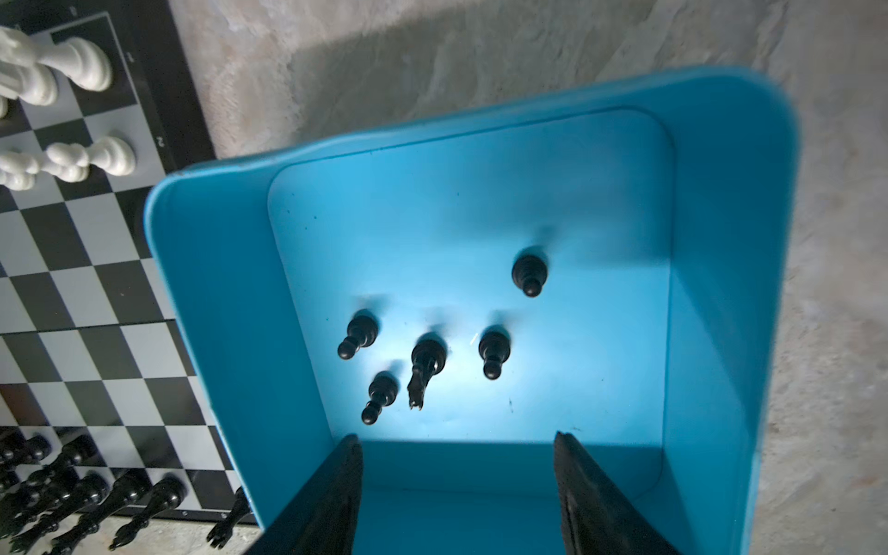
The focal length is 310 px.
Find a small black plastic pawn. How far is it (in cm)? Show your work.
Location: (362, 332)
Opposite edges: (348, 359), (369, 317)
Apparent size = √((369 - 348)² + (359 - 317)²) = 47 px
True size ≈ 2.3 cm
Depth = focal length · true size / apparent size = 310 · 2.3 / 47 = 15.2 cm
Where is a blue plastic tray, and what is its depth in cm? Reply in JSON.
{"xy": [633, 178], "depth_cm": 12.7}
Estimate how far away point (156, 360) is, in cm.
17.8
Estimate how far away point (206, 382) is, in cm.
11.7
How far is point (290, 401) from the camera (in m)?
0.159
